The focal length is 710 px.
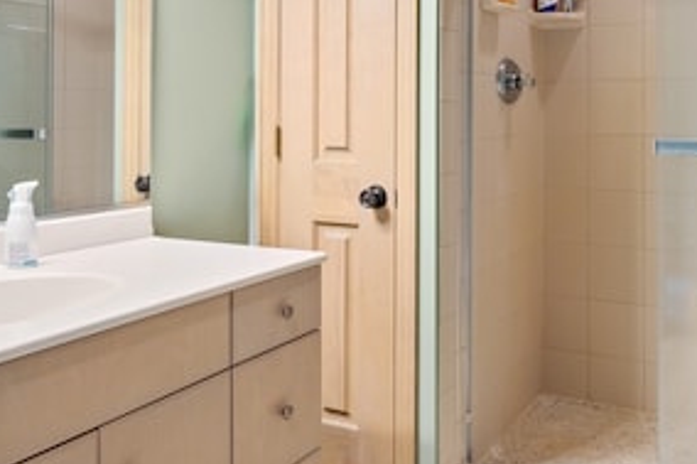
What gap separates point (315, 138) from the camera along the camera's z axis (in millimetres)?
2195

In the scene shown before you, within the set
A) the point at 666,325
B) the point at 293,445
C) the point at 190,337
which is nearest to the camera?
the point at 190,337

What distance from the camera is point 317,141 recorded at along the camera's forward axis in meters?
2.19

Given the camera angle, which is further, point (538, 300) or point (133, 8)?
point (538, 300)

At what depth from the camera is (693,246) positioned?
1944mm

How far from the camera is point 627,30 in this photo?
2.55 m

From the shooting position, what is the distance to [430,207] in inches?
80.4

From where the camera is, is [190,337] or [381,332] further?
[381,332]

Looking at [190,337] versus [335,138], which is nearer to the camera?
[190,337]

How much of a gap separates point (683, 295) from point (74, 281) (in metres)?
1.59

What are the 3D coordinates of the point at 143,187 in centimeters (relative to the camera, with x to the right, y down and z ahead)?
(-56, -14, 203)

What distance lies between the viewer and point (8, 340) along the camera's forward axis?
1122 mm

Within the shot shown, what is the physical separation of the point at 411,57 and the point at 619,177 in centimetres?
114

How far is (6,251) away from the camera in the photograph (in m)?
1.67

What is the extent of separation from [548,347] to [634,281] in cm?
46

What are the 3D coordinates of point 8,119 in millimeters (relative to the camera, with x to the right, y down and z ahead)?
(-771, -271, 1688)

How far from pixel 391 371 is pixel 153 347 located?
0.99 metres

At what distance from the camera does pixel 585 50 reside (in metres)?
2.65

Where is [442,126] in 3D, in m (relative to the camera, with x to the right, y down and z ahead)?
(0.28, -0.31, 2.00)

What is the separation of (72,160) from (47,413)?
862 millimetres

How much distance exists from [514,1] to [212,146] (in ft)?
3.69

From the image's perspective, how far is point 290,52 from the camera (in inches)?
86.2

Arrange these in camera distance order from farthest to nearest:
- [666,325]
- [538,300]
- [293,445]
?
[538,300] > [666,325] > [293,445]
